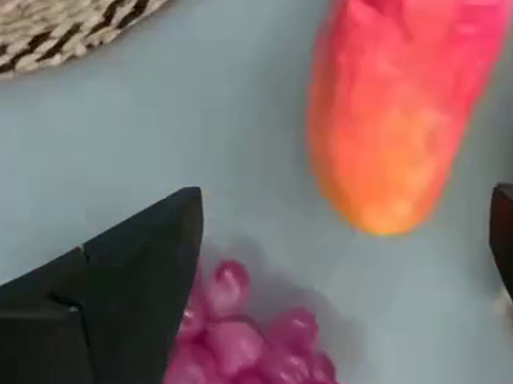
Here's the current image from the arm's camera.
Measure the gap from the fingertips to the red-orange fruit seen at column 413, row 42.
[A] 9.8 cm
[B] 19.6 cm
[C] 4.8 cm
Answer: [C] 4.8 cm
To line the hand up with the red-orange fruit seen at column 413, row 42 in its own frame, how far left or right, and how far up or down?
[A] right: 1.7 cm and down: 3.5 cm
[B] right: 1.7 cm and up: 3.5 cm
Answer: [B] right: 1.7 cm and up: 3.5 cm
